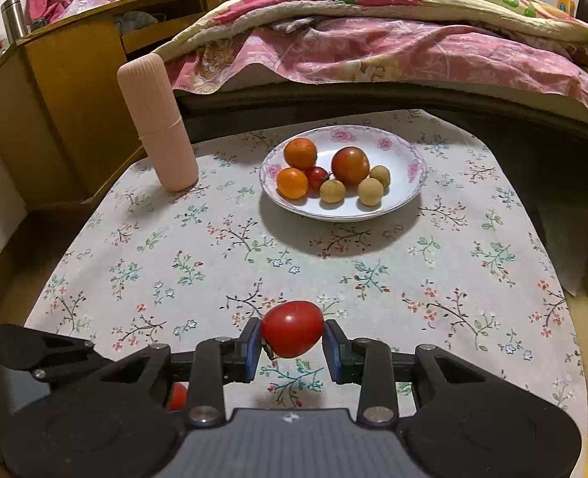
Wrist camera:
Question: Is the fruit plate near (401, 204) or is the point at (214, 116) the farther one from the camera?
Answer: The point at (214, 116), I'd say.

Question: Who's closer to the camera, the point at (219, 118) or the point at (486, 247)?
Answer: The point at (486, 247).

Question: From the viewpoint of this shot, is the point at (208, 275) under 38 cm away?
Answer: Yes.

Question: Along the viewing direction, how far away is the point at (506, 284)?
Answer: It's about 21.7 cm away.

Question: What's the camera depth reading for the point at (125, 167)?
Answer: Close to 80.4 cm.

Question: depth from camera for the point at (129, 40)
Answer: Close to 69.8 cm.

